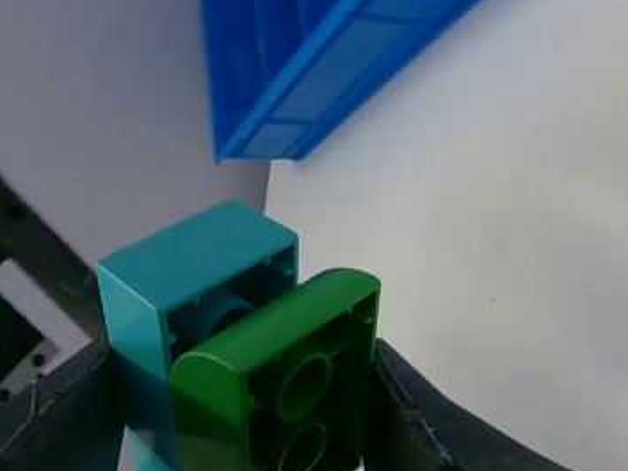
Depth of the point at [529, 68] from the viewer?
Estimated at 40.3 cm.
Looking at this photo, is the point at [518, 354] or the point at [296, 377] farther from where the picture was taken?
It's the point at [518, 354].
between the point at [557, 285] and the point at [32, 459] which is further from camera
The more distant is the point at [557, 285].
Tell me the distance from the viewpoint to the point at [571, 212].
About 37.4 cm.
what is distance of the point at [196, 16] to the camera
71.4 cm from the camera.
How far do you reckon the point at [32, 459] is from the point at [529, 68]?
That's roughly 37.3 cm.
